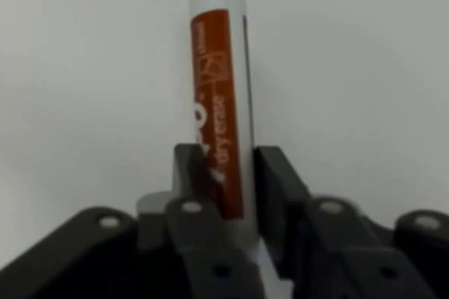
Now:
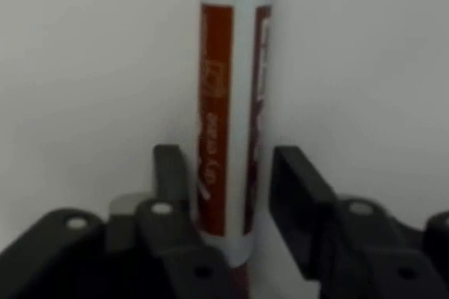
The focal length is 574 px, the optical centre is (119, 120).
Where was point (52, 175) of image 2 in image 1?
[6, 214]
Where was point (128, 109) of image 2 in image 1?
[48, 175]
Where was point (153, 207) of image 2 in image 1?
on the gripper
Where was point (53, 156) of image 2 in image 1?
[5, 203]
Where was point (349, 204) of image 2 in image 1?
on the gripper
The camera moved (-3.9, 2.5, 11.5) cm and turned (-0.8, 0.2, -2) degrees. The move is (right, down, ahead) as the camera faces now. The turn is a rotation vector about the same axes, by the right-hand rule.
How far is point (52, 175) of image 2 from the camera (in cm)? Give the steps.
Same point in image 1: (6, 214)
Lens distortion: small
Without the rotation = (6, 214) rotated by (0.8, -0.2, 2) degrees = (1, 202)
Parallax in x = 1 − 52 = -51 px
Pixels from centre = 1 − 119 = -118 px
Depth = (focal length × move right − pixels from centre × move ahead) / parallax = (574 × (-3.9) − (-118) × 11.5) / (-51) = (-2238.6 − (-1357)) / (-51) = -881.6 / (-51) = 17.3 cm
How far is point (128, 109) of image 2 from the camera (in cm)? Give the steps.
Same point in image 1: (48, 175)
Lens distortion: small
Without the rotation = (48, 175) rotated by (0.8, -0.2, 2) degrees = (44, 164)
Parallax in x = 44 − 128 = -84 px
Pixels from centre = 44 − 119 = -75 px
Depth = (focal length × move right − pixels from centre × move ahead) / parallax = (574 × (-3.9) − (-75) × 11.5) / (-84) = (-2238.6 − (-862.5)) / (-84) = -1376.1 / (-84) = 16.4 cm
